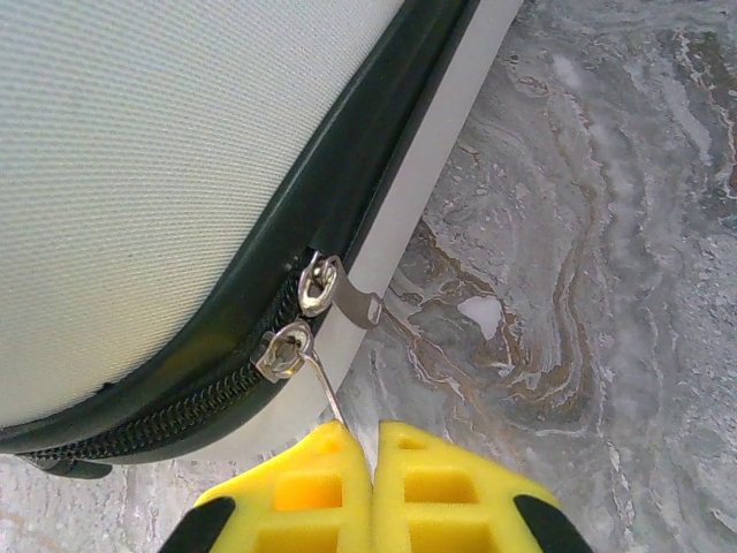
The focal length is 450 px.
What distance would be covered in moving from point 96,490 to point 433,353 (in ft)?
0.511

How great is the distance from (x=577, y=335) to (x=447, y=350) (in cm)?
5.8

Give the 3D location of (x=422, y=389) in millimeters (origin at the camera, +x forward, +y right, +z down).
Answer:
(194, 22, 49)

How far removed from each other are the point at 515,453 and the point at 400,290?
0.087 meters

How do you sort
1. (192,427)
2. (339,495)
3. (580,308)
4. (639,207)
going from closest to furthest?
(339,495) → (192,427) → (580,308) → (639,207)

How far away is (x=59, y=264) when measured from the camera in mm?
63

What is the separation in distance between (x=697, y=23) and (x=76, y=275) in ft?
1.236

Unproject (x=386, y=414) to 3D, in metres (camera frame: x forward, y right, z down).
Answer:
(0.191, 0.007, 0.058)

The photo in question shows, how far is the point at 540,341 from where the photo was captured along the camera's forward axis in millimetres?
199

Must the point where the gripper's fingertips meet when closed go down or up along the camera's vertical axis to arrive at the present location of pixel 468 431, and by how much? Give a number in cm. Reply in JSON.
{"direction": "down", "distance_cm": 2.8}

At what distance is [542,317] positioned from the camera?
8.03 inches

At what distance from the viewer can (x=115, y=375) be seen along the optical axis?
80mm

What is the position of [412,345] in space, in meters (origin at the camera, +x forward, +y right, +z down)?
(0.205, 0.019, 0.031)

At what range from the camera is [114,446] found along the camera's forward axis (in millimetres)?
91

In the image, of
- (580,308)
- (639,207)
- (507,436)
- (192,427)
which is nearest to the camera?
(192,427)

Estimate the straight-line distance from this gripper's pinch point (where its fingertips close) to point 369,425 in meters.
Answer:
0.100

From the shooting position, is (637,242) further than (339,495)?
Yes

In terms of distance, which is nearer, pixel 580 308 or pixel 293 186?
pixel 293 186

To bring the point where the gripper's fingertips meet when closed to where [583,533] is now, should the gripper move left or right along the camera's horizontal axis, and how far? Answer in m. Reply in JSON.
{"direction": "right", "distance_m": 0.077}

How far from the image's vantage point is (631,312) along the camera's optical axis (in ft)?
0.657

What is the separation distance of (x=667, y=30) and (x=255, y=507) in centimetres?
36.3

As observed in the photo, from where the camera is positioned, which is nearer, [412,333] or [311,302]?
[311,302]

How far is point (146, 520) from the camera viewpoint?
0.594 ft

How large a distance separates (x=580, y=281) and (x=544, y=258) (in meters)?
0.020

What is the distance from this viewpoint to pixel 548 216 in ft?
0.754

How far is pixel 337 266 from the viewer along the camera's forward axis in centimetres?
10.2

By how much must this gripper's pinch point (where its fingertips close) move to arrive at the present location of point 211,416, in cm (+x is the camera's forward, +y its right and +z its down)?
(0.1, -3.4, -0.6)
